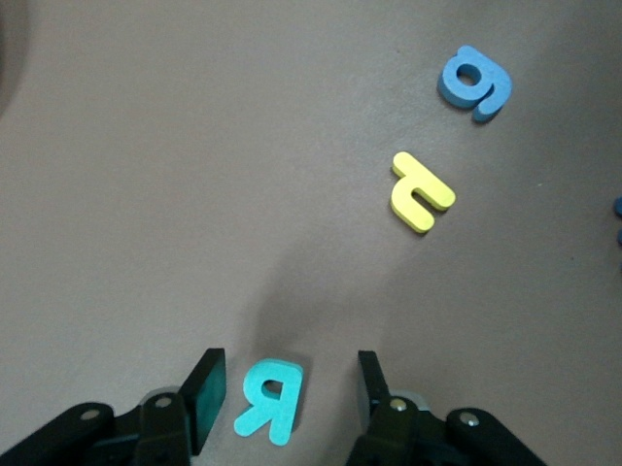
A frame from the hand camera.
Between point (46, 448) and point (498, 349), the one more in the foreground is point (46, 448).
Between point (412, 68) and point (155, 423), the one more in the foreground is point (155, 423).
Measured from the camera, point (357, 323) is 6.8in away.
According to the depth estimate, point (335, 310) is 6.9in from the camera.
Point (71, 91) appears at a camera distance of 7.8in.
